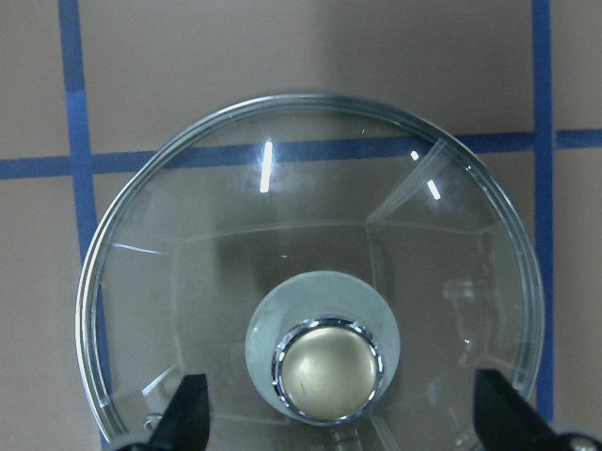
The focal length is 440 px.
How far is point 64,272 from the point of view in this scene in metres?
0.220

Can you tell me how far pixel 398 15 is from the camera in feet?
0.715

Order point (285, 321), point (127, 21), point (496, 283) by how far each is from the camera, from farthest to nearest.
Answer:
point (496, 283) > point (127, 21) > point (285, 321)

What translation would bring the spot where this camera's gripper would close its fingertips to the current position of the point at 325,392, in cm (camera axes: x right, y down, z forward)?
(-0.4, 0.6, 0.5)

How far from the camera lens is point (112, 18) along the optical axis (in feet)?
0.692

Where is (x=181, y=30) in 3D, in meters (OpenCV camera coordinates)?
(-0.061, -0.095, 0.213)

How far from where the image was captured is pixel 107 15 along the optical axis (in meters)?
0.211

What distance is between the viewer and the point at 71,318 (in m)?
0.222

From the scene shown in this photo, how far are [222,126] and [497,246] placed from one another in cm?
15.5

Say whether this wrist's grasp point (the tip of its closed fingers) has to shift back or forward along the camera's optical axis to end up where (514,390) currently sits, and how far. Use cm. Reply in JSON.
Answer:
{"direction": "back", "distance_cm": 3.2}

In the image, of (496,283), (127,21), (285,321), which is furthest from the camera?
(496,283)

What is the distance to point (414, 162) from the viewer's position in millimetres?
223

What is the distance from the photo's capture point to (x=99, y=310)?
0.725 ft

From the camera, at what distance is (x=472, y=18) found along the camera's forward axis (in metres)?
0.220

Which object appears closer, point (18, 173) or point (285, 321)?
point (285, 321)

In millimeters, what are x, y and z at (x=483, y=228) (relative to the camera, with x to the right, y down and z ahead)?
(94, 2, 228)

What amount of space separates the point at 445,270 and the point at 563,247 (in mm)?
66

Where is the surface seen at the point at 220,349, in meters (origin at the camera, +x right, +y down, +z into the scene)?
(-0.044, 0.065, 0.227)

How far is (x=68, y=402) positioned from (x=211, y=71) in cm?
18.5

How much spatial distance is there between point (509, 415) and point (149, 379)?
176mm

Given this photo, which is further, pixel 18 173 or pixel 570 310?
pixel 570 310

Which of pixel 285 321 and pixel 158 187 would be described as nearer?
pixel 285 321

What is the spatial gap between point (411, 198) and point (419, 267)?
0.036 meters

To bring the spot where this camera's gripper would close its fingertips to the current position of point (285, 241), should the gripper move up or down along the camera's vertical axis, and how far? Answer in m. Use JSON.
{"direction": "up", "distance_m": 0.050}

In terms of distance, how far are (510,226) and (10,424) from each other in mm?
281

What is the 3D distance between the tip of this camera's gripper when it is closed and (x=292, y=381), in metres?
0.018

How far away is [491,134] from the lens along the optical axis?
0.226 metres
